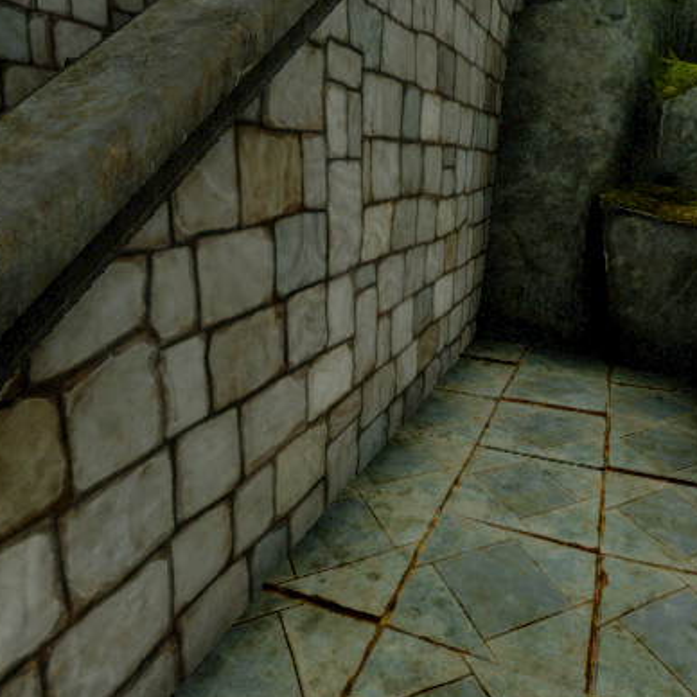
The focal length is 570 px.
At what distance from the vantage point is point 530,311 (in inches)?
221

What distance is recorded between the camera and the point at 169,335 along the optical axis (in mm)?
1851

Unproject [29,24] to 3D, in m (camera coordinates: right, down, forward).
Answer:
(-1.96, -2.04, 3.71)

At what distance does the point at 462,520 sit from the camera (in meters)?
3.02

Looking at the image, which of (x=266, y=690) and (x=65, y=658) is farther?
(x=266, y=690)

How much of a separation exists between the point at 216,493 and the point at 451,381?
114 inches

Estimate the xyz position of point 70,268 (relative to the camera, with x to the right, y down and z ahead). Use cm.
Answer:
(-65, -20, 149)

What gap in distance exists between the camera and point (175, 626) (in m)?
2.16

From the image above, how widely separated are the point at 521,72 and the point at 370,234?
3584mm

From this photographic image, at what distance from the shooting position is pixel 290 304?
244 cm

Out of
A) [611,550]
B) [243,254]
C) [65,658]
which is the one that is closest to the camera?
[65,658]

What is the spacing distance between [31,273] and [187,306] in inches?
22.9

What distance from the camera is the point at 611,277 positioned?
4942 mm

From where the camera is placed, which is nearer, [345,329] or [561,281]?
[345,329]

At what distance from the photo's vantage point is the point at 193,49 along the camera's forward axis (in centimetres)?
174

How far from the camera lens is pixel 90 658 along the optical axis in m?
1.83

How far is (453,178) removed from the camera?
4.31 metres

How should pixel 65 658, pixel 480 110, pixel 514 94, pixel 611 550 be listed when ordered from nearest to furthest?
1. pixel 65 658
2. pixel 611 550
3. pixel 480 110
4. pixel 514 94

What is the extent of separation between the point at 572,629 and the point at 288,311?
5.69 ft

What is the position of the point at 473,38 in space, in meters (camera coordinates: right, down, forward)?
(0.99, -2.47, 4.24)

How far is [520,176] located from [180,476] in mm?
4683

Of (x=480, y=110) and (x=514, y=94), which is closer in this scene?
(x=480, y=110)

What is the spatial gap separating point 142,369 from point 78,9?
3.42m
